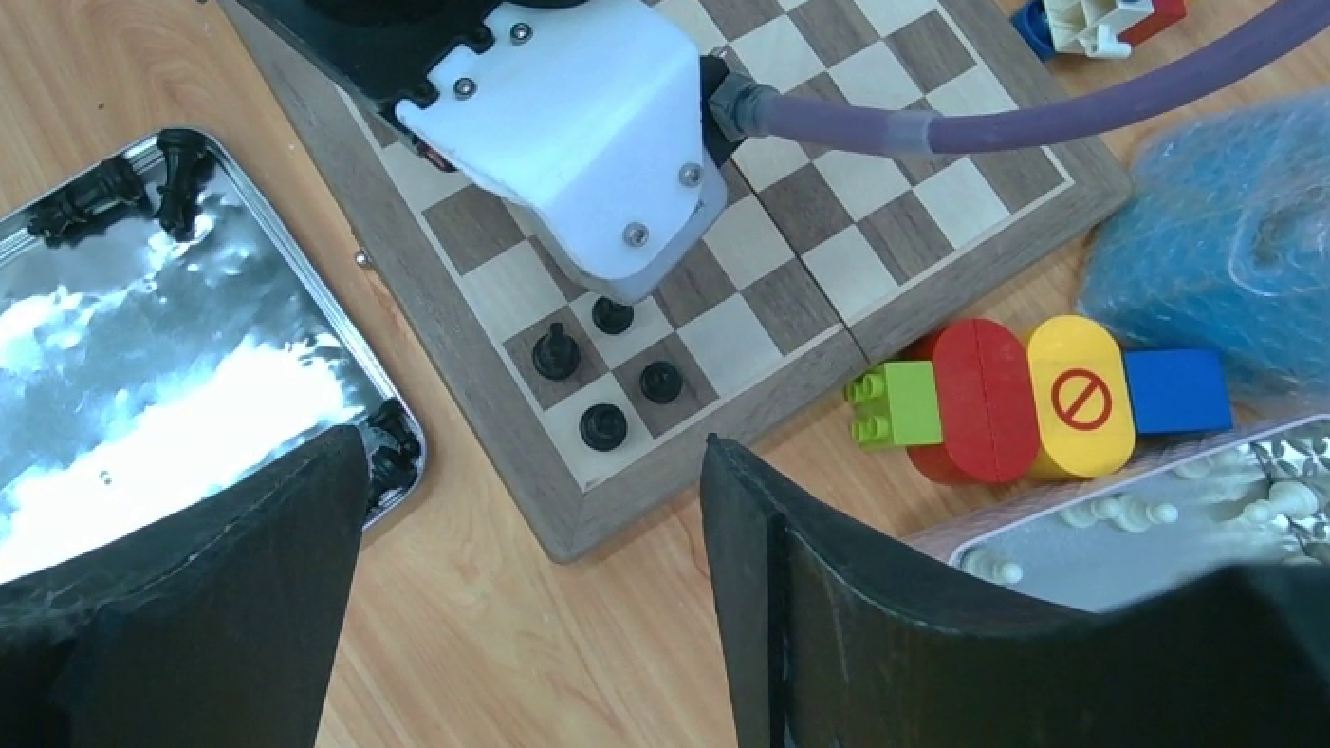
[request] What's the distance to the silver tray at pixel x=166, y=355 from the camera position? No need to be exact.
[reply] 325 millimetres
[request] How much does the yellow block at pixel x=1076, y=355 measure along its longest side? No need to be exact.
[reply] 62 millimetres
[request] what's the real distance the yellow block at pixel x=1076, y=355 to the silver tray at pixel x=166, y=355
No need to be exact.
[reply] 359 millimetres
